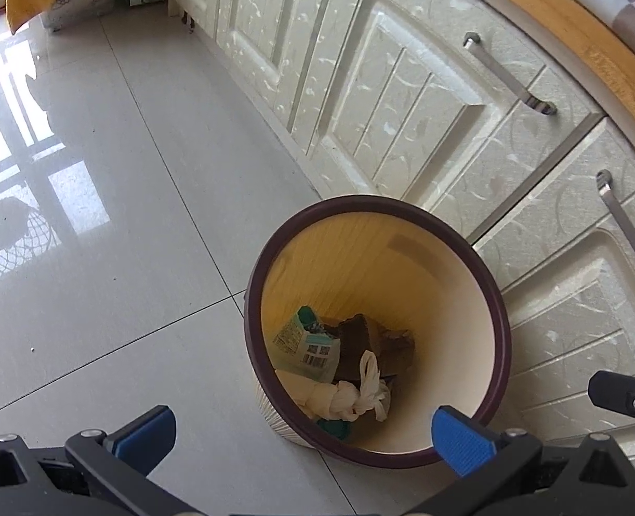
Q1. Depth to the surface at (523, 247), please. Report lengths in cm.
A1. Approx. 34.3 centimetres

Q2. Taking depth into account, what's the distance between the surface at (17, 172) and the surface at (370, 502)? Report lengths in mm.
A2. Approx. 862 millimetres

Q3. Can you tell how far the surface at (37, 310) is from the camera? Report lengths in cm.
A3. Approx. 48.1 centimetres

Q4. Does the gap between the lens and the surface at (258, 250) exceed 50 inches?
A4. No

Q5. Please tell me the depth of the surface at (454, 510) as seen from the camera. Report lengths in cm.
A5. Approx. 5.6 centimetres

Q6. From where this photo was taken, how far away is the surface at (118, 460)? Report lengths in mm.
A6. Approx. 71 millimetres

